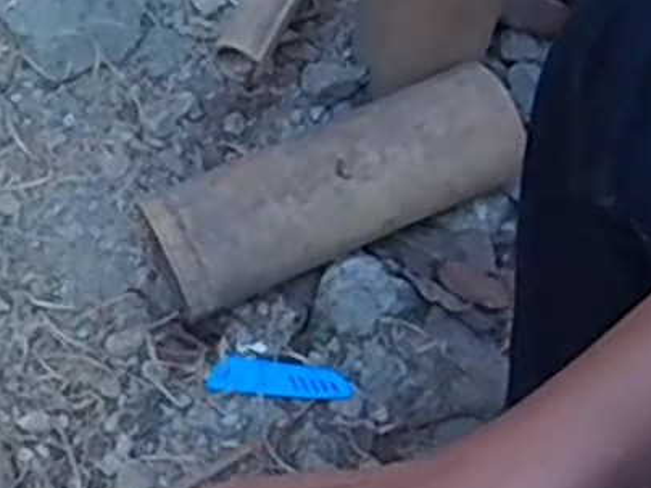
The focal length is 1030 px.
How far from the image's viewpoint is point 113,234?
2.486ft

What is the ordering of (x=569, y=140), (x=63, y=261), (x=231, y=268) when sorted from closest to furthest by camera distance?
(x=569, y=140)
(x=231, y=268)
(x=63, y=261)

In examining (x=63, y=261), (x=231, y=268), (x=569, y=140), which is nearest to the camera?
(x=569, y=140)

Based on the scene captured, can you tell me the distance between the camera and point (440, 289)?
746mm

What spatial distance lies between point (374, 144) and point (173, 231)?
0.15 meters

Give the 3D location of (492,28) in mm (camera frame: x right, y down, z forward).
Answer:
(125, -162, 795)

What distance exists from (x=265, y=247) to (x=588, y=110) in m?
0.30

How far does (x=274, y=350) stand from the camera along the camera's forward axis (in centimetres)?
73.1

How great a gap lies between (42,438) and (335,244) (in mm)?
242

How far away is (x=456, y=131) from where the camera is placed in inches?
28.15

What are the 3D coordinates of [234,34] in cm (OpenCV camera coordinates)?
(-6.1, -14.0, 69.5)

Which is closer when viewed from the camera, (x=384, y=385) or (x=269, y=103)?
(x=384, y=385)

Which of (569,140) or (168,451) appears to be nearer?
(569,140)

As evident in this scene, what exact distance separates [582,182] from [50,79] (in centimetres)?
48.3

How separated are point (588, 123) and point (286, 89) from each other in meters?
0.41

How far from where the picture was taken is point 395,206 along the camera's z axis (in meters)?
0.71

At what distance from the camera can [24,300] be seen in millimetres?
737

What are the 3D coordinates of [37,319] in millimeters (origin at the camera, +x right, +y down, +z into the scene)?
(-207, 55, 731)

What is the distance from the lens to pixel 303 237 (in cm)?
68.9

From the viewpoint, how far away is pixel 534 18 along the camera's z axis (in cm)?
82.0

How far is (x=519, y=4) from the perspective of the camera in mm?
831

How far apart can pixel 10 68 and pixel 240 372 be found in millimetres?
305
